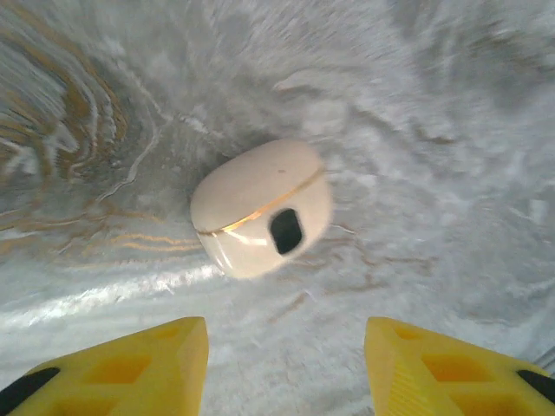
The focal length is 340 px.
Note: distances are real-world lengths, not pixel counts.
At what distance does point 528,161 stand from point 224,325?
242 millimetres

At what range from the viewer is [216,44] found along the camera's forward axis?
0.119 m

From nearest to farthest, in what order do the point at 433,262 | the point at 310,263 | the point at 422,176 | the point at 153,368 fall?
the point at 153,368 < the point at 310,263 < the point at 422,176 < the point at 433,262

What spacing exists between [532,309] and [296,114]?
33.7 centimetres

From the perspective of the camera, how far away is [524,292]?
12.10 inches

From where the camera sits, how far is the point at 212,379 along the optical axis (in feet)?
0.524

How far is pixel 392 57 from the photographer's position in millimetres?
158

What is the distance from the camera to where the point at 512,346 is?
1.086 feet

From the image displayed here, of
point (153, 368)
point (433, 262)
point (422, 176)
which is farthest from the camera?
point (433, 262)

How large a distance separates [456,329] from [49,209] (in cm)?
28.1

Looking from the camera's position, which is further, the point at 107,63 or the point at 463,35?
the point at 463,35

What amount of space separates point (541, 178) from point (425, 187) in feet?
0.450

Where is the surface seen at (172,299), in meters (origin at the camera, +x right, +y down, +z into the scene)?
(-0.042, 0.037, 0.138)

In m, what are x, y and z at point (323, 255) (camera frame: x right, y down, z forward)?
(0.024, 0.024, 0.172)

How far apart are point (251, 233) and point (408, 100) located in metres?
0.111

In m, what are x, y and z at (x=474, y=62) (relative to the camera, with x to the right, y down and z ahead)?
(0.110, -0.080, 0.186)

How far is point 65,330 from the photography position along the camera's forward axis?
0.121m

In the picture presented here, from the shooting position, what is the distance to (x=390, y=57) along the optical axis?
0.516 ft

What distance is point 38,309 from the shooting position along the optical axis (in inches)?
4.52

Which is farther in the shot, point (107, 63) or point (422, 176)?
point (422, 176)

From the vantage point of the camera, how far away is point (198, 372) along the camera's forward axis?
84 mm

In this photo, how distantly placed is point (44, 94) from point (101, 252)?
0.054m

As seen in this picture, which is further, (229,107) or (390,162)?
(390,162)
